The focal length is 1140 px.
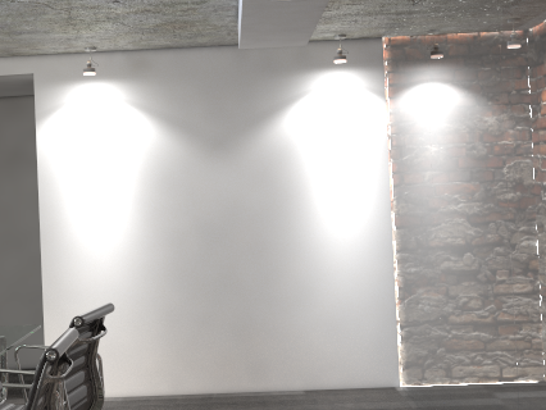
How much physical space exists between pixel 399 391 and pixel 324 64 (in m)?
2.03

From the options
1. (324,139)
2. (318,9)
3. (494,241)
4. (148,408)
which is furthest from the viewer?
(324,139)

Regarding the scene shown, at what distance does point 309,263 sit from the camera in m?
7.06

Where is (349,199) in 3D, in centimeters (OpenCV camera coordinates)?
(47, -4, 707)

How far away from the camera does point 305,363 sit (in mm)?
7064

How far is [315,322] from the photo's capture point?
7064mm

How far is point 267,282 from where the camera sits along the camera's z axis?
705cm

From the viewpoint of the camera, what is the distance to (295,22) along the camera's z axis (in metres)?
5.32

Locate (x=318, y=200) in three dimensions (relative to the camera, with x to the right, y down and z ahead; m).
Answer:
(0.28, -0.03, 7.06)

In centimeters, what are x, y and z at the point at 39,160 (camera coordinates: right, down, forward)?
(-146, -27, 699)

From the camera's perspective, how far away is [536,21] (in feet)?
11.9

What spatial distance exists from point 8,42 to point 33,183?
2.11 metres

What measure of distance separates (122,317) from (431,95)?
257cm

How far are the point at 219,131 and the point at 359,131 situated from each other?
86cm

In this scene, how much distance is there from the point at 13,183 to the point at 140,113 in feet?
5.82

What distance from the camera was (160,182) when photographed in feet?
23.0

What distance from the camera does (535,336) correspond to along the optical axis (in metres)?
3.85

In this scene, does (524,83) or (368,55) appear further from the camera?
(368,55)

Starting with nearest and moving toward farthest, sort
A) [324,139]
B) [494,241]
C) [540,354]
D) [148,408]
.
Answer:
1. [540,354]
2. [494,241]
3. [148,408]
4. [324,139]

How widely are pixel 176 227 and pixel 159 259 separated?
0.22 m

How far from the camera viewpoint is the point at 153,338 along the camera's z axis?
23.1 ft

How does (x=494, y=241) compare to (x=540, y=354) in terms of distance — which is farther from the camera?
(x=494, y=241)

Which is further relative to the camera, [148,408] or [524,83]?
[148,408]
